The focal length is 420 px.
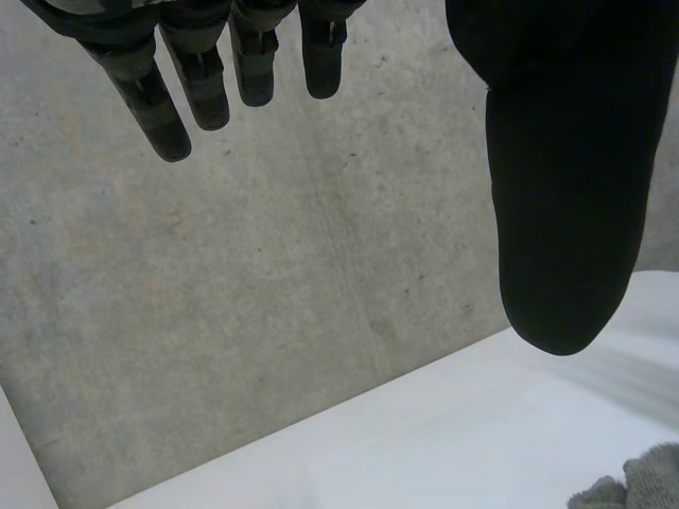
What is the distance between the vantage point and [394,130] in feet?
2.515

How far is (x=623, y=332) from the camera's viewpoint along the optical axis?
71.4cm

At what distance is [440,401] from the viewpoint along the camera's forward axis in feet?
2.207

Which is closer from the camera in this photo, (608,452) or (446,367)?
(608,452)

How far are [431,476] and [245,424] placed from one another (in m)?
0.352

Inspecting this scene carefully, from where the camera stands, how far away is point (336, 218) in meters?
0.750

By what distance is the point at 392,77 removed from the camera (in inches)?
29.87

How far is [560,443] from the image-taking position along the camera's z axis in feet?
1.661

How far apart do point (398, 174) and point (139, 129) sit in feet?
1.458

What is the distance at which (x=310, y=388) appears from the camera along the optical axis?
0.758 metres

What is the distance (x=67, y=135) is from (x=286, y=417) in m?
0.585

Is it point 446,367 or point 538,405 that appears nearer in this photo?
point 538,405

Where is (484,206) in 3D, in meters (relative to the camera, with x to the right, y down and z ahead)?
(0.286, -0.103, 0.827)

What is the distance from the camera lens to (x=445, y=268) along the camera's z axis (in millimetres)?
814

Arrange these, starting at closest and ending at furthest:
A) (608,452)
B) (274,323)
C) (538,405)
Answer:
1. (608,452)
2. (538,405)
3. (274,323)

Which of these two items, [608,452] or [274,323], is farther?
[274,323]

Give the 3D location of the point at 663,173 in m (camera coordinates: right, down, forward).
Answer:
(0.712, -0.187, 0.910)

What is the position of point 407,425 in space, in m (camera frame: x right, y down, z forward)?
(0.103, 0.257, 0.636)

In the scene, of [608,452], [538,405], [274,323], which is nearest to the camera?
[608,452]

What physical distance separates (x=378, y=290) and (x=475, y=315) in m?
0.218

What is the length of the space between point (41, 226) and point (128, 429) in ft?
1.158

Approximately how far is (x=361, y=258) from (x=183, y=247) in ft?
1.014

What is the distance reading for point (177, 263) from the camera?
2.244ft
